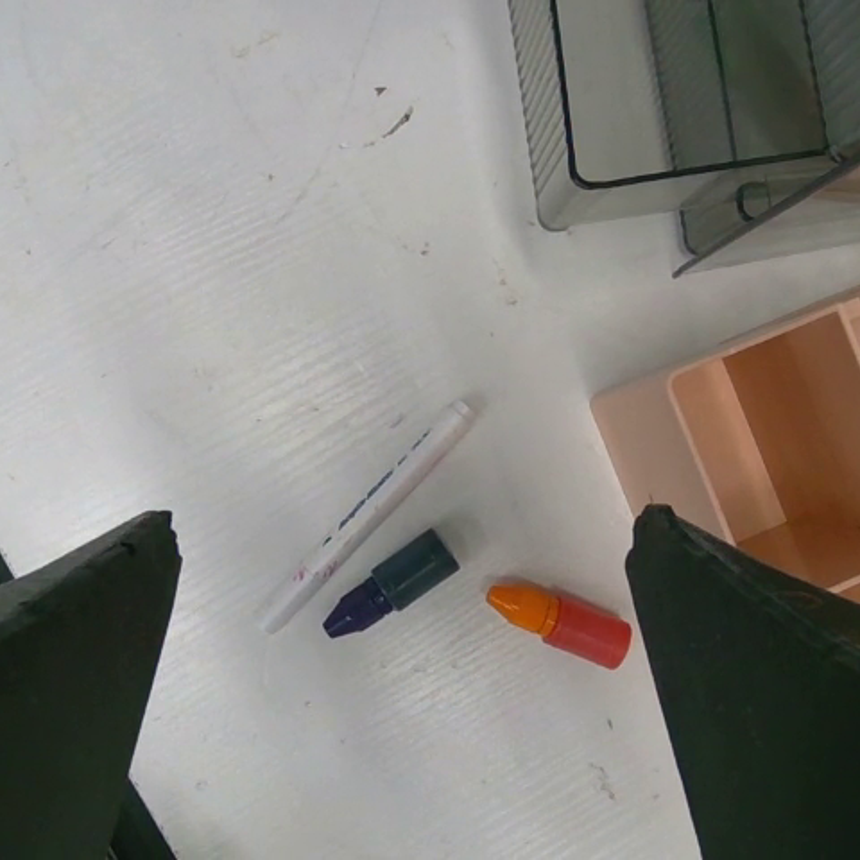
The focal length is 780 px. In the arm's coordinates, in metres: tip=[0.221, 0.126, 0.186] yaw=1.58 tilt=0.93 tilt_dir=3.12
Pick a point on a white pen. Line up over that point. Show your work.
White pen: at (389, 491)
Going straight down, the gripper lands at: (389, 501)
Error right in the picture ~ 0.000 m
Error up in the picture ~ 0.004 m
Picture right, in the arm's axes = (cos(yaw), sin(yaw)) = (cos(1.58), sin(1.58)) = (-0.009, 1.000)
Picture up, in the arm's axes = (-sin(yaw), cos(yaw)) = (-1.000, -0.009)
Move = error right * picture right + error up * picture up = 0.000 * (-0.009, 1.000) + 0.004 * (-1.000, -0.009) = (-0.004, 0.000) m
Goal = tip + move = (0.221, 0.126) + (-0.004, 0.000) = (0.217, 0.126) m
Length of the move = sqrt((-0.004)**2 + 0.000**2) = 0.004 m
Already lined up (within 0.02 m)? 0.004 < 0.02, so yes
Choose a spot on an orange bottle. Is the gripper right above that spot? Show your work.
Orange bottle: at (574, 626)
Going straight down, the gripper lands at: (389, 501)
Error right in the picture ~ 0.074 m
Error up in the picture ~ -0.049 m
Picture right, in the arm's axes = (cos(yaw), sin(yaw)) = (cos(1.58), sin(1.58)) = (-0.009, 1.000)
Picture up, in the arm's axes = (-sin(yaw), cos(yaw)) = (-1.000, -0.009)
Move = error right * picture right + error up * picture up = 0.074 * (-0.009, 1.000) + (-0.049) * (-1.000, -0.009) = (0.048, 0.074) m
Goal = tip + move = (0.221, 0.126) + (0.048, 0.074) = (0.269, 0.200) m
Length of the move = sqrt(0.048**2 + 0.074**2) = 0.088 m
Lined up (within 0.02 m)? 0.088 >= 0.02, so no
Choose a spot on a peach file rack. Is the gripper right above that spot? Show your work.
Peach file rack: at (817, 395)
Going straight down, the gripper lands at: (389, 501)
Error right in the picture ~ 0.152 m
Error up in the picture ~ 0.040 m
Picture right, in the arm's axes = (cos(yaw), sin(yaw)) = (cos(1.58), sin(1.58)) = (-0.009, 1.000)
Picture up, in the arm's axes = (-sin(yaw), cos(yaw)) = (-1.000, -0.009)
Move = error right * picture right + error up * picture up = 0.152 * (-0.009, 1.000) + 0.040 * (-1.000, -0.009) = (-0.041, 0.152) m
Goal = tip + move = (0.221, 0.126) + (-0.041, 0.152) = (0.180, 0.278) m
Length of the move = sqrt((-0.041)**2 + 0.152**2) = 0.157 m
Lined up (within 0.02 m)? 0.157 >= 0.02, so no
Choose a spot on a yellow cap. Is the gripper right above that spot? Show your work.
Yellow cap: at (527, 604)
Going straight down, the gripper lands at: (389, 501)
Error right in the picture ~ 0.056 m
Error up in the picture ~ -0.041 m
Picture right, in the arm's axes = (cos(yaw), sin(yaw)) = (cos(1.58), sin(1.58)) = (-0.009, 1.000)
Picture up, in the arm's axes = (-sin(yaw), cos(yaw)) = (-1.000, -0.009)
Move = error right * picture right + error up * picture up = 0.056 * (-0.009, 1.000) + (-0.041) * (-1.000, -0.009) = (0.040, 0.056) m
Goal = tip + move = (0.221, 0.126) + (0.040, 0.056) = (0.261, 0.182) m
Length of the move = sqrt(0.040**2 + 0.056**2) = 0.069 m
Lined up (within 0.02 m)? 0.069 >= 0.02, so no
